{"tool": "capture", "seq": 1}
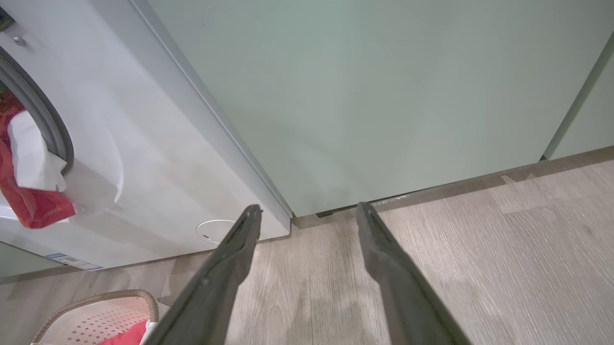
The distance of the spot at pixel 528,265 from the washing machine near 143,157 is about 574 millimetres.
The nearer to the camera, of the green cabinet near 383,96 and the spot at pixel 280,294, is the green cabinet near 383,96.
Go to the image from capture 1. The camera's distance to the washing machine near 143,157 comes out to 285 millimetres.
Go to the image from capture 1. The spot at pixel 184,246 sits 500 millimetres from the camera.
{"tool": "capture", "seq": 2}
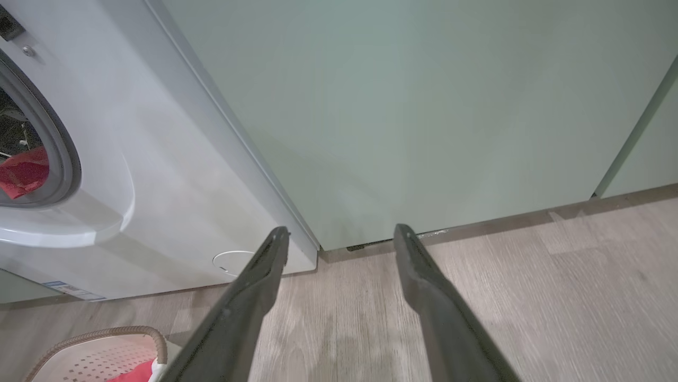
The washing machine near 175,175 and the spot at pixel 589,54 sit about 412 millimetres from each other.
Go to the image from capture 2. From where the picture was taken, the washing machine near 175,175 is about 281 millimetres away.
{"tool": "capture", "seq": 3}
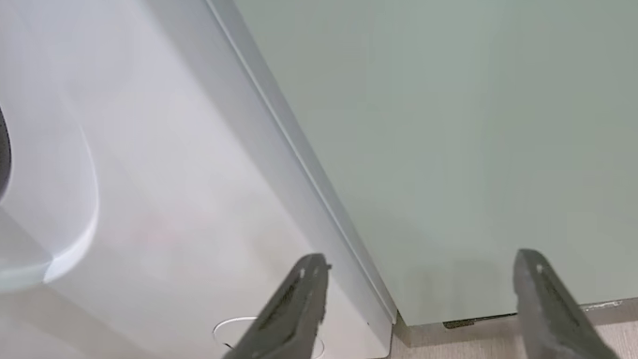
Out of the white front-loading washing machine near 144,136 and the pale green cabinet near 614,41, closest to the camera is the pale green cabinet.
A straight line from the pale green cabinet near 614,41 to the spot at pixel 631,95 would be 38 millimetres long.
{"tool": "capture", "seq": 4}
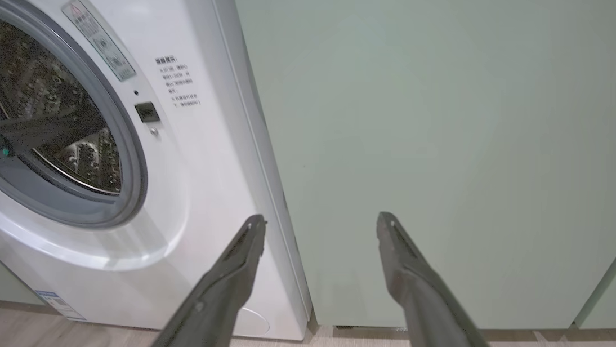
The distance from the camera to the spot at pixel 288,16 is 224 millimetres.
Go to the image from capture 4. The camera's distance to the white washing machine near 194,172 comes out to 321 millimetres.
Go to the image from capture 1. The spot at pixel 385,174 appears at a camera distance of 354 millimetres.
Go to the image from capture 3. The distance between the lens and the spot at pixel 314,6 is 227 millimetres.
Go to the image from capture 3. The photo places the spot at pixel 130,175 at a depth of 330 millimetres.
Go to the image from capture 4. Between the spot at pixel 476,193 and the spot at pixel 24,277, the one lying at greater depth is the spot at pixel 24,277.
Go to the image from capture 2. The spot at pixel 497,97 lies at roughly 235 millimetres from the camera.
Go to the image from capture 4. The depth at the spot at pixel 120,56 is 278 millimetres.
